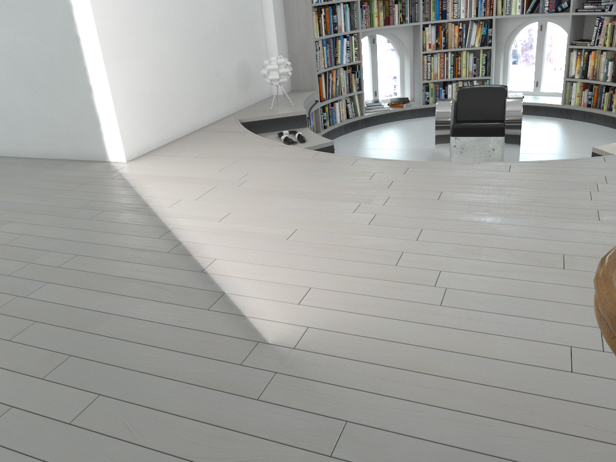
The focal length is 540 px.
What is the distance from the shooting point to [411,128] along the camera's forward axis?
7.11m

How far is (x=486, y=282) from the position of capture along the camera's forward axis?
214 cm

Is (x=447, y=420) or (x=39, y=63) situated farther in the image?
(x=39, y=63)

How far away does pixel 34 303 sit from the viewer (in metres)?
2.31

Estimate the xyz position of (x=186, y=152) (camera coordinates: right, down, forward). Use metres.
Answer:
(-0.99, -0.64, 4.35)

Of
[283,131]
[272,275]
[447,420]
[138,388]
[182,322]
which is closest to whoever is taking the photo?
[447,420]

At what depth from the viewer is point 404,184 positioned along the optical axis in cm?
323

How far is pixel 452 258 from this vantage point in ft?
7.69

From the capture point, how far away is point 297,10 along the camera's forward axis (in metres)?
6.12

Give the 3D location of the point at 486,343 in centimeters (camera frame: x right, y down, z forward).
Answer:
(59, 37, 180)

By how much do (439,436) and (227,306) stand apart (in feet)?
3.27

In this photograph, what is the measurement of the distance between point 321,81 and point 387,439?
565 cm

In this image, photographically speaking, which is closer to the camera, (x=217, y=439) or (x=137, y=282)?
(x=217, y=439)

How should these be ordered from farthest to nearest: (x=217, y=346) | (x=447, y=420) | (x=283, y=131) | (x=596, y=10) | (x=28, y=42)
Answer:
(x=596, y=10) > (x=283, y=131) > (x=28, y=42) > (x=217, y=346) > (x=447, y=420)

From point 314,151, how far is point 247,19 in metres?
2.46

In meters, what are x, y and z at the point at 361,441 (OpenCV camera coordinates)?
(0.14, 0.56, 1.47)

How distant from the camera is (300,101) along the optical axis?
5898 mm

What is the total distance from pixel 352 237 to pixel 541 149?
404 cm

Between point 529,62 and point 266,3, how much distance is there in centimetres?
2558

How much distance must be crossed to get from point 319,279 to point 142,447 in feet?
3.29

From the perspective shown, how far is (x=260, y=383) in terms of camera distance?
1715 millimetres

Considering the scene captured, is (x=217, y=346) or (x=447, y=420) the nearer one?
(x=447, y=420)

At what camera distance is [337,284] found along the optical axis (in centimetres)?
223
